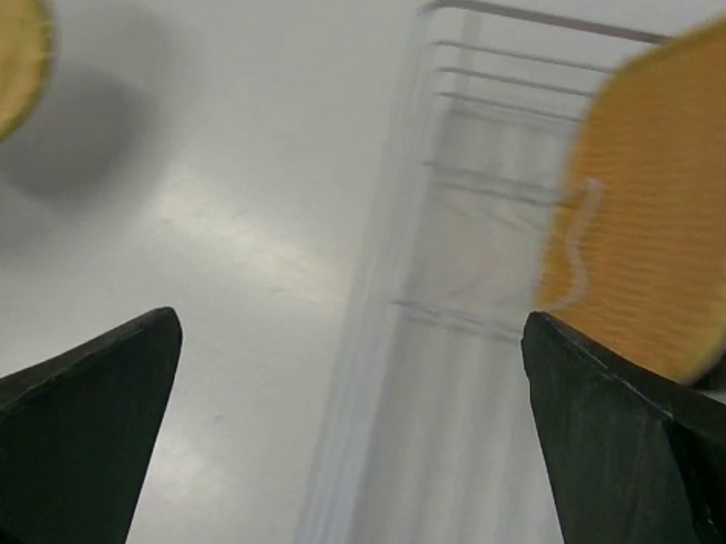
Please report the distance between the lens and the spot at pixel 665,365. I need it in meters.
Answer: Depth: 0.274 meters.
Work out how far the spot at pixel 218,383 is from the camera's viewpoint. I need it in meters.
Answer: Approximately 0.443 meters.
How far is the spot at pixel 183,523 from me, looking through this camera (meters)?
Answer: Close to 0.423 meters.
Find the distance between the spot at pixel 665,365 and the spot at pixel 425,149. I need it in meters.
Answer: Straight line: 0.261 meters.
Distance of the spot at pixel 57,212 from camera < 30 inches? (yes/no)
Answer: yes
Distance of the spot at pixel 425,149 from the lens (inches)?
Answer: About 18.7 inches from the camera.
